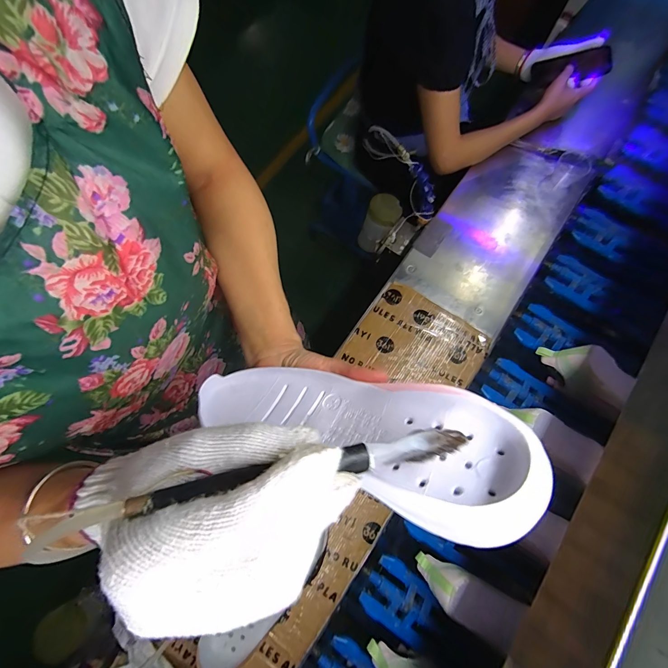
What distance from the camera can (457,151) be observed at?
685 mm

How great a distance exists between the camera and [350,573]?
1.749 feet

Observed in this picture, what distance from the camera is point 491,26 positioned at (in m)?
0.644

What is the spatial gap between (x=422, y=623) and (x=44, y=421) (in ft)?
2.015

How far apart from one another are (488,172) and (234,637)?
0.965 meters

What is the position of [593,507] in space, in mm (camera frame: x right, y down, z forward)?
(421, 282, 545)

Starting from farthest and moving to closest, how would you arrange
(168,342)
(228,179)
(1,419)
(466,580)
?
(466,580) > (228,179) > (168,342) > (1,419)

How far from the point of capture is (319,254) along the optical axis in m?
1.645

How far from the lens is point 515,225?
695mm

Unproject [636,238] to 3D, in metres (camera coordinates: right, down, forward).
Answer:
(0.623, -0.197, 0.690)

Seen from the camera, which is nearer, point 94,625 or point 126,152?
point 126,152

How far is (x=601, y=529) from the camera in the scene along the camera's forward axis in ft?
1.733

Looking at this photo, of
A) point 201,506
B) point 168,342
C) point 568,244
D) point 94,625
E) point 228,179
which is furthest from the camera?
point 568,244

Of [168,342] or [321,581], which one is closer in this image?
[168,342]

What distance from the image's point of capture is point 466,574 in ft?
1.626

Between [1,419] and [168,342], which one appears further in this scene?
[168,342]

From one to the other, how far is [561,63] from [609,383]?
66.2 centimetres

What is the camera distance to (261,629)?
0.500 m

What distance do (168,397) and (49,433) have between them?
13.8cm

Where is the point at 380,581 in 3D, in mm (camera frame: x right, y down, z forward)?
(77, 409, 554)

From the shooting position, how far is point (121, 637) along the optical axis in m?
0.498

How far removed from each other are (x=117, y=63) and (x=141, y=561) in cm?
20.9

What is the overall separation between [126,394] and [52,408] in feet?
0.167
